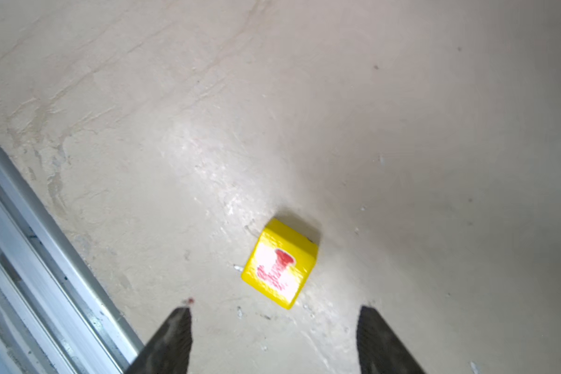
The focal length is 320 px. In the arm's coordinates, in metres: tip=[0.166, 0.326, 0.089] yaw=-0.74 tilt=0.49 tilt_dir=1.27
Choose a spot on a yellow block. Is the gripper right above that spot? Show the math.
Yellow block: at (281, 262)
Going straight down, the gripper lands at: (299, 260)
Error right in the picture ≈ -0.008 m
Error up in the picture ≈ -0.002 m
Picture right, in the arm's axes = (cos(yaw), sin(yaw)) = (cos(-0.74), sin(-0.74)) = (0.738, -0.674)
Picture up, in the arm's axes = (-sin(yaw), cos(yaw)) = (0.674, 0.738)
Move = error right · picture right + error up · picture up = -0.008 · (0.738, -0.674) + (-0.002) · (0.674, 0.738) = (-0.007, 0.004) m
Goal = tip + move = (0.166, 0.326) + (-0.007, 0.004) = (0.159, 0.330) m
Length of the move = √((-0.007)² + 0.004²) = 0.008 m
Lined up (within 0.02 m)? 0.008 < 0.02, so yes
